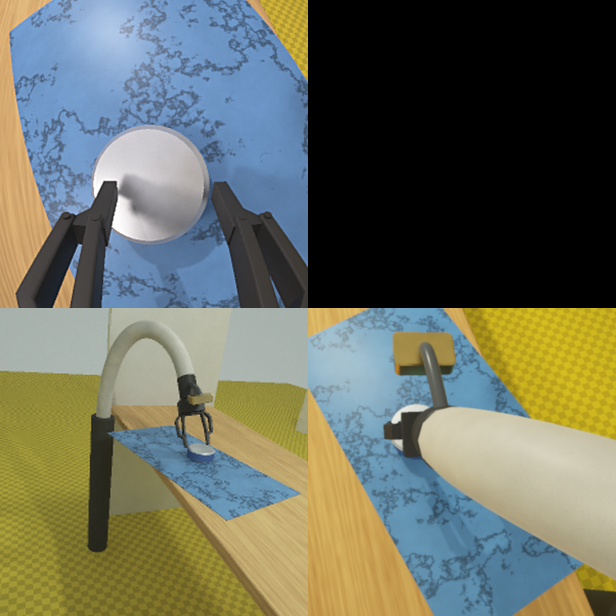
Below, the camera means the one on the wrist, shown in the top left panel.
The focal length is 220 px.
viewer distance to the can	14 centimeters.
